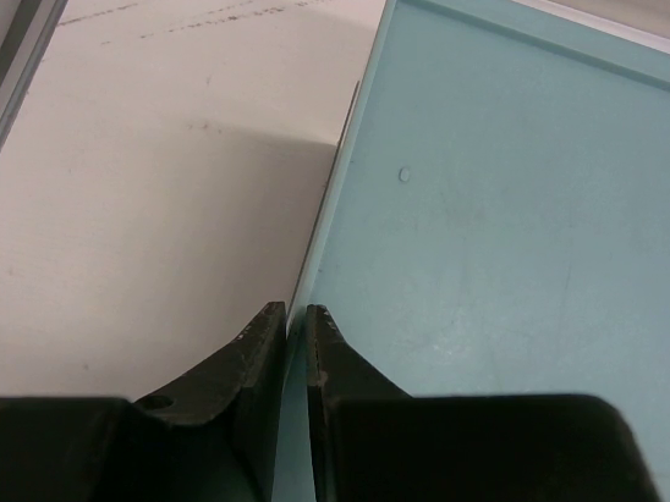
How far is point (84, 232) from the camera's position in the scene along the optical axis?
0.309 metres

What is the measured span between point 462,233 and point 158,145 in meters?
0.238

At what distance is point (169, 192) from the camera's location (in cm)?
32.3

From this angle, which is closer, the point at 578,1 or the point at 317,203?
the point at 317,203

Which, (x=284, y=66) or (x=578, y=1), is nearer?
(x=284, y=66)

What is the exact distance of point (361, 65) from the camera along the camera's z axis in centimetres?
36.5

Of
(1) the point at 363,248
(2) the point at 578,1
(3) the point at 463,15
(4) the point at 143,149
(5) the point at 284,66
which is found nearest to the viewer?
(1) the point at 363,248

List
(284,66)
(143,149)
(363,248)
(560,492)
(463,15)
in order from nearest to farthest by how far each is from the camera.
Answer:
(560,492), (363,248), (463,15), (143,149), (284,66)

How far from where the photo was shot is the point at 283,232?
327mm

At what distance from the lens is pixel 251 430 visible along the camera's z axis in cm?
7.9

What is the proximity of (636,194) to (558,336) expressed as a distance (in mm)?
65

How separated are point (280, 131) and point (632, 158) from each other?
0.737ft

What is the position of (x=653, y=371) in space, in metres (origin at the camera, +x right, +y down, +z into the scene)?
(0.116, 0.044, 0.174)

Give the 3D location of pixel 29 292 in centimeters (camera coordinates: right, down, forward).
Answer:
(-19.4, 2.6, 29.6)

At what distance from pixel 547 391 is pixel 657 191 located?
0.091 meters

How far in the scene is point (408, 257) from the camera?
0.558ft

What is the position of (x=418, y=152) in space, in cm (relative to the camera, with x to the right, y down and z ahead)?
(3.1, -3.6, 17.8)

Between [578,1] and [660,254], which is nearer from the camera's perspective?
[660,254]

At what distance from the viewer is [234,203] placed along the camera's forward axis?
1.073 feet

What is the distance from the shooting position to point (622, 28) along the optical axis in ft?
1.329

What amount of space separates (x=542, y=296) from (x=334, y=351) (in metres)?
0.104

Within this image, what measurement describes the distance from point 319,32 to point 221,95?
0.301 ft

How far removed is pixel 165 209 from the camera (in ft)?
1.048
